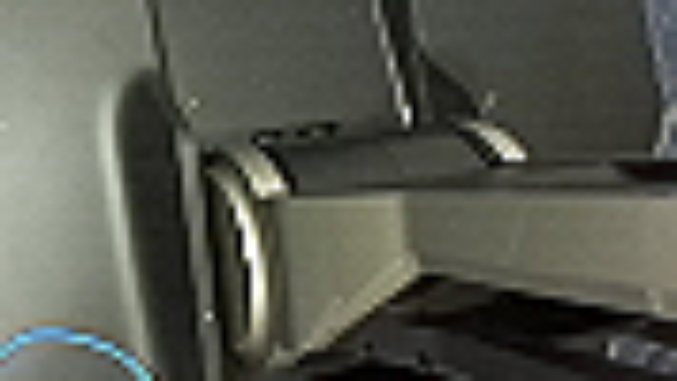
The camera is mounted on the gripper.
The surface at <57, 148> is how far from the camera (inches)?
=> 14.6 in
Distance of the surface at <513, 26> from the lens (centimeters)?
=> 55.3 cm
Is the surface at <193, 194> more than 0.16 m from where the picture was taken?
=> yes
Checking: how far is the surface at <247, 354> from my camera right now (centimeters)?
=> 35.0 cm
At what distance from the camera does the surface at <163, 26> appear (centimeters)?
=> 44.1 cm
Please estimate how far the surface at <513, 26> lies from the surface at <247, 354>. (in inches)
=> 13.4 in
